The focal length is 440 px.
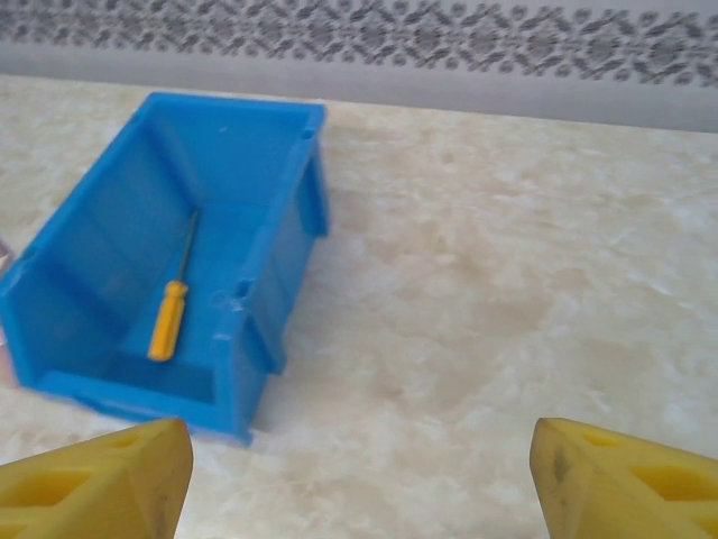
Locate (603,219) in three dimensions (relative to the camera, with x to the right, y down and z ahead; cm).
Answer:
(22.6, -5.1, 40.6)

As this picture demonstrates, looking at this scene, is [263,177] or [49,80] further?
[49,80]

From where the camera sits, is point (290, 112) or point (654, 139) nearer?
point (290, 112)

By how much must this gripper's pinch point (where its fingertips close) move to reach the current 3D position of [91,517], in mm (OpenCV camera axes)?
(-38, -2, -33)

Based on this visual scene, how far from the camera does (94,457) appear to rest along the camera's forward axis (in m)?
0.073

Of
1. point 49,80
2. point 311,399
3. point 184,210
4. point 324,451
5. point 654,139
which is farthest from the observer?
point 49,80

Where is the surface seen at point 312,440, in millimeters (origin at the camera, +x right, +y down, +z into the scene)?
(-33, 116, 308)

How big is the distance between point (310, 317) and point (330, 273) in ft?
0.149

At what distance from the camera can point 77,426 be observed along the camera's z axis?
0.322 metres

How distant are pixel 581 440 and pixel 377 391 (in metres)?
0.254

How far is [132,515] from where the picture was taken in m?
0.071

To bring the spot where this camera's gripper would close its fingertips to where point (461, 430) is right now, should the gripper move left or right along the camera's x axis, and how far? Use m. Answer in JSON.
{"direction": "right", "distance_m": 0.071}

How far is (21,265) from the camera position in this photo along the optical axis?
0.867 feet

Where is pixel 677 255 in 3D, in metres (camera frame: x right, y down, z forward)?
(0.276, -0.016, 0.379)

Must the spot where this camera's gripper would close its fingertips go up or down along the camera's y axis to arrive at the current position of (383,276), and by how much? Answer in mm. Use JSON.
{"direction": "up", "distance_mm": 33}

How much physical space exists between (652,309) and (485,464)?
0.622ft

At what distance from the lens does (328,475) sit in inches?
11.59

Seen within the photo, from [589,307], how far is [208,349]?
30.8 centimetres

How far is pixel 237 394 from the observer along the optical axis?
250mm

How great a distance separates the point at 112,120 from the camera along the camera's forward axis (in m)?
0.535

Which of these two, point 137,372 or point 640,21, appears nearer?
point 137,372

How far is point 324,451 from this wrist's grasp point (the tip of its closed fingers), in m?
0.228

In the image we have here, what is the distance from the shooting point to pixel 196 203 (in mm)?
430

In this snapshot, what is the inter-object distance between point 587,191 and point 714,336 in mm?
165

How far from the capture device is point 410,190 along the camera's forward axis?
439mm

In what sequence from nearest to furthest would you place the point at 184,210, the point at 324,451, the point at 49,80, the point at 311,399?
1. the point at 324,451
2. the point at 311,399
3. the point at 184,210
4. the point at 49,80
